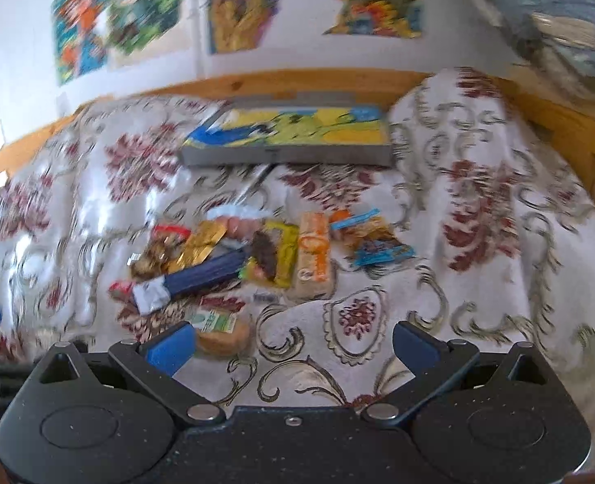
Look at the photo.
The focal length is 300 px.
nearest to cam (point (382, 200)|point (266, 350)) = point (266, 350)
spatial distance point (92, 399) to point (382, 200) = 40.1 cm
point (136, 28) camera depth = 59.8 cm
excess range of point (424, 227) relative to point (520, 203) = 7.8 cm
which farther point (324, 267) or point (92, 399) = point (324, 267)
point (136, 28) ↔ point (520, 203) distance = 94.0 cm
